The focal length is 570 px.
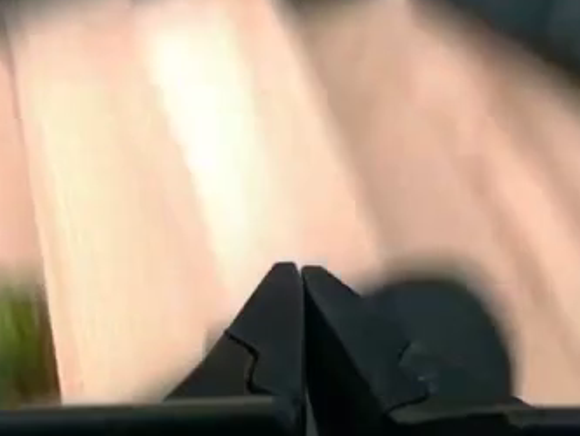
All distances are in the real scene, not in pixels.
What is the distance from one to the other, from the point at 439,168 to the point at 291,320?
419 millimetres

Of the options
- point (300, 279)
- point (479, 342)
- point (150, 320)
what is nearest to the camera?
point (300, 279)

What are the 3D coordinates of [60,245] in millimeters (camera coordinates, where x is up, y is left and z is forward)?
(-17, 145, 347)

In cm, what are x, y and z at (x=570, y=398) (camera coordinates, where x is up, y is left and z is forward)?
(-12.5, -19.4, 41.3)

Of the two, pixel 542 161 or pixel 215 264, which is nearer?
pixel 215 264

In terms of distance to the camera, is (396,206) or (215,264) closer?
(215,264)

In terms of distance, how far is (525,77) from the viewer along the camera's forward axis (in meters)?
0.490

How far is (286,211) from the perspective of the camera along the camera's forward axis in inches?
12.87

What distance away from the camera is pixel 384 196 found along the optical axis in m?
0.478

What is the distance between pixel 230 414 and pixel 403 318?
0.244 m

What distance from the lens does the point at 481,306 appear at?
273 mm

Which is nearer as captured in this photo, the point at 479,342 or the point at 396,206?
the point at 479,342

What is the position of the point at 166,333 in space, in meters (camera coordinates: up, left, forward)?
(-0.064, 0.069, 0.314)

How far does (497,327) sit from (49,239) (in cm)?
26.3

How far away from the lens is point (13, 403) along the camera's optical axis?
1.254 feet

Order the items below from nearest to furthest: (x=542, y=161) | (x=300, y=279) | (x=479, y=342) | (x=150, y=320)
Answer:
(x=300, y=279)
(x=479, y=342)
(x=150, y=320)
(x=542, y=161)

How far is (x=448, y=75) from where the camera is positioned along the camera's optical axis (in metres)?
0.503

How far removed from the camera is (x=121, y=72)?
375mm

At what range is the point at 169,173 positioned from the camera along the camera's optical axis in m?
0.345

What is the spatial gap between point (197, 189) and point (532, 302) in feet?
0.873

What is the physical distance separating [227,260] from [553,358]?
0.838 feet

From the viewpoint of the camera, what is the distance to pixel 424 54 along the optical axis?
513 mm

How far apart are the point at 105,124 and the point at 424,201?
26.0 cm
